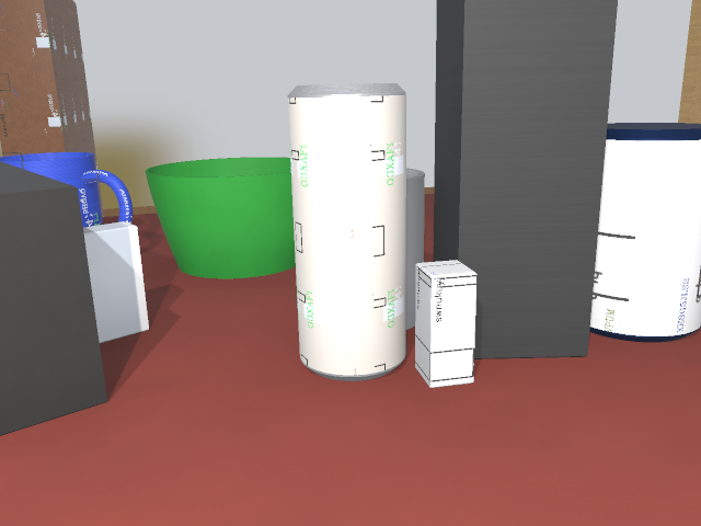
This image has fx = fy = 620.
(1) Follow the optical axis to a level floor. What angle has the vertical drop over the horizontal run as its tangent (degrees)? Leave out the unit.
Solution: 15
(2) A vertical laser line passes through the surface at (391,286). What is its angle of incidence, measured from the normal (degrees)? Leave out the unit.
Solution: 90
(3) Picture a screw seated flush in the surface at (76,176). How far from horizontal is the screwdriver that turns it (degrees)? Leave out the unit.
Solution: 1
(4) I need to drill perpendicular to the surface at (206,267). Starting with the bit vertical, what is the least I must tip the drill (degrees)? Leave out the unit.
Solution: 74
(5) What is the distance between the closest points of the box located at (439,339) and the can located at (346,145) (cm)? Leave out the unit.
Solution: 0.5
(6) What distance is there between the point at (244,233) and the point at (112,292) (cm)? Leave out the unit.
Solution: 12.0
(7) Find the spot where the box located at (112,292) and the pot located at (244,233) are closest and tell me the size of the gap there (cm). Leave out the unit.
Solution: 7.8
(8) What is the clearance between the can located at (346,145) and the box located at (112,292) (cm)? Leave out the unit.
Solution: 10.2
